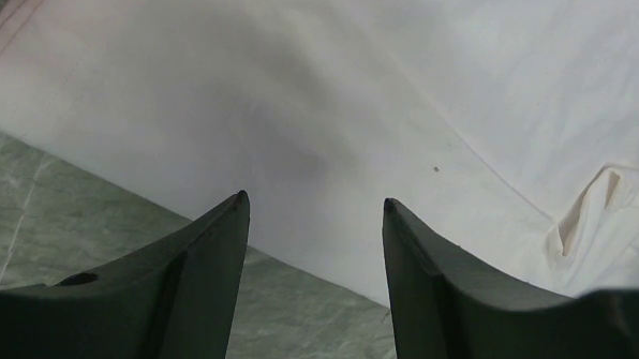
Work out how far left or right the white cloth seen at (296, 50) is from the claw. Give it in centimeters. Left by 1.1 centimetres
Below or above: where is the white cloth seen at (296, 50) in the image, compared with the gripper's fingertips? Above
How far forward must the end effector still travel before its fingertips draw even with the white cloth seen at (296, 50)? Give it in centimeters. 7.7 centimetres
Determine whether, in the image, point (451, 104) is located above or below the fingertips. Above
